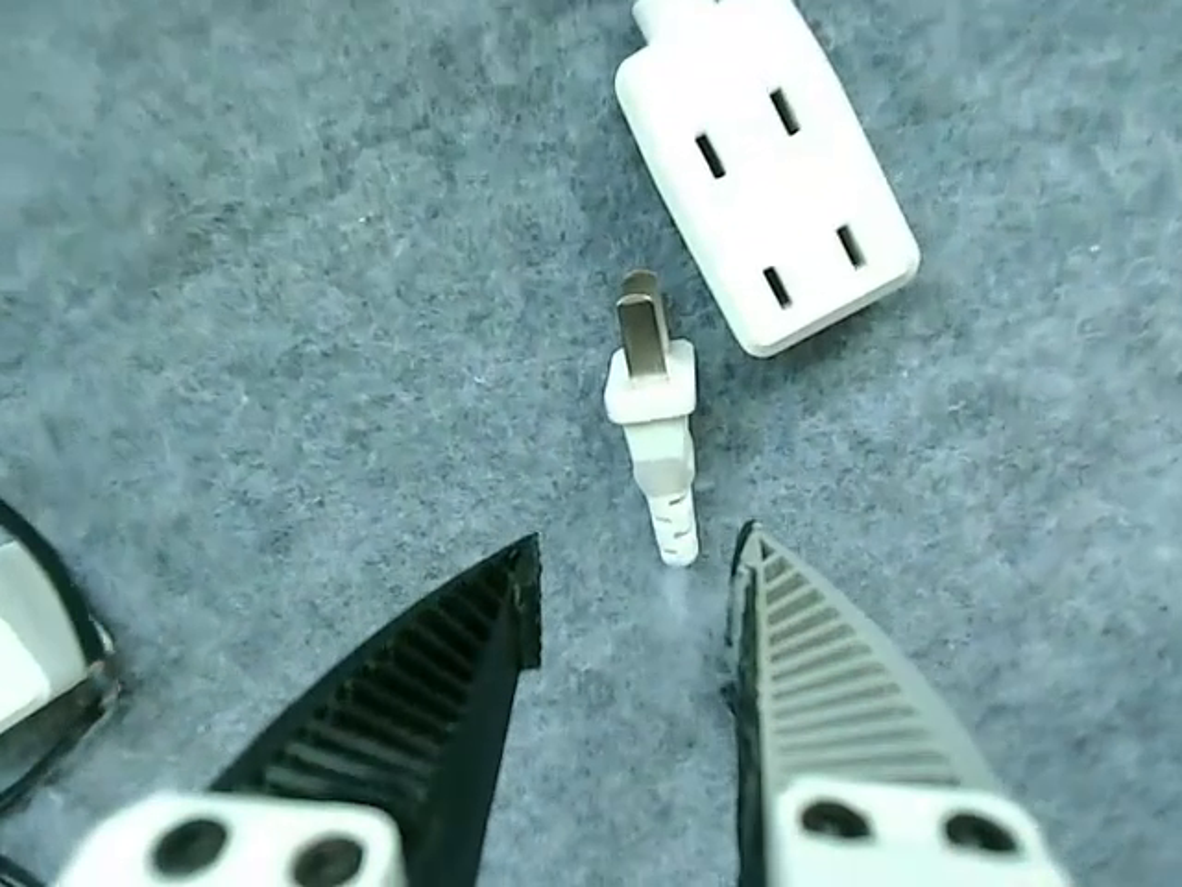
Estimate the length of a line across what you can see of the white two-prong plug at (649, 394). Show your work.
True size ≈ 4.3 cm
Endpoints: (648, 272), (651, 518)
Apparent size = √((651 − 648)² + (518 − 272)²) = 246 px
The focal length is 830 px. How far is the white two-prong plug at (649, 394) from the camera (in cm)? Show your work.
Distance = focal length × true size ÷ apparent size = 830 × 4.3 ÷ 246 = 14.5 cm
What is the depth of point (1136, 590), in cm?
16.1
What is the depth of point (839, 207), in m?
0.122
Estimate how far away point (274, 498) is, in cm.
15.9
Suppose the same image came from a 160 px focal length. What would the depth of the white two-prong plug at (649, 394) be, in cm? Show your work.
Distance = focal length × true size ÷ apparent size = 160 × 4.3 ÷ 246 = 2.8 cm
